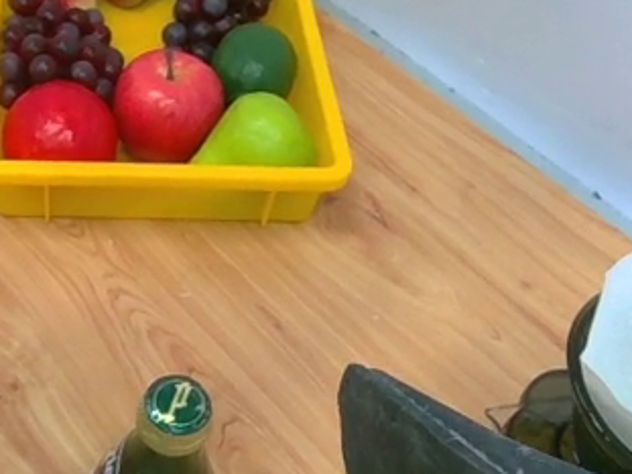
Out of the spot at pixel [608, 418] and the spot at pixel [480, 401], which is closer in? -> spot at pixel [608, 418]
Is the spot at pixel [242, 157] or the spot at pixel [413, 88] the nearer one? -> spot at pixel [242, 157]
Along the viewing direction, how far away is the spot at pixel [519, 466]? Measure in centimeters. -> 10.4
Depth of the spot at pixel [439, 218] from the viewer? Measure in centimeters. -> 66.7
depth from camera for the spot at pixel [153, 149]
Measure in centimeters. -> 59.1
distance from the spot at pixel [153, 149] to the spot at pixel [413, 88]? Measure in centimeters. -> 25.2
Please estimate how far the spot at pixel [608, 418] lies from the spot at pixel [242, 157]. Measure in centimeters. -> 29.1
